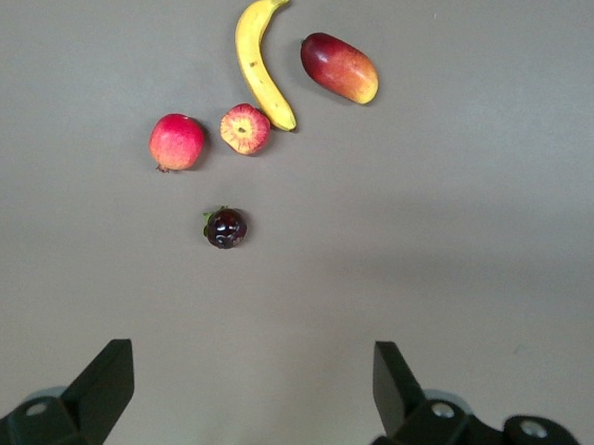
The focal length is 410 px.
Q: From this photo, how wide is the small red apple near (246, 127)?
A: About 6.7 cm
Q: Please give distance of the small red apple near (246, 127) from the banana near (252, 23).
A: About 14.4 cm
